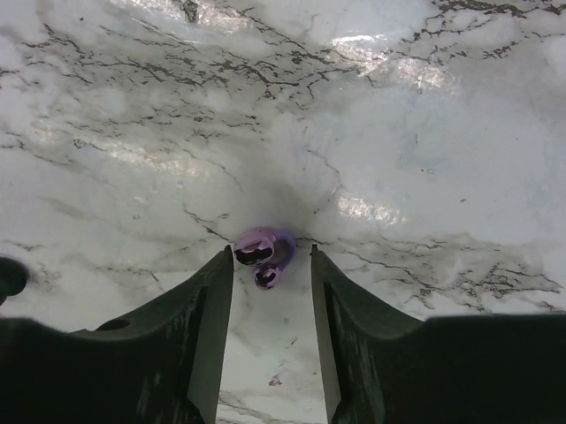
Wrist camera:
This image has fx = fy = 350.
(1) How wide does the hand have to open to take the glossy purple earbud near column 263, row 247, in metres? Roughly is fine.
Solution: 0.02 m
